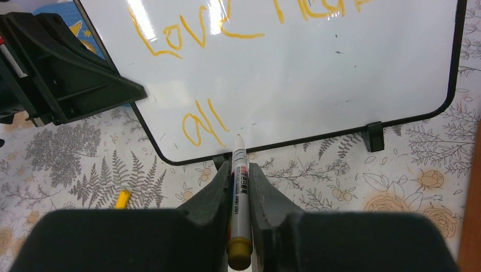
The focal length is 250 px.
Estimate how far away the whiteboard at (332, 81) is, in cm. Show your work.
Physical span: about 28.4 cm
Endpoints: (136, 81), (448, 81)
Apparent span = 448 - 136 = 312 px
Distance = focal length * physical span / apparent span = 250 * 28.4 / 312 = 22.8 cm
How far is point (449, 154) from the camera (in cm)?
23.8
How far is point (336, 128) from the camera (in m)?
0.244
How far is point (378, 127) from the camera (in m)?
0.232
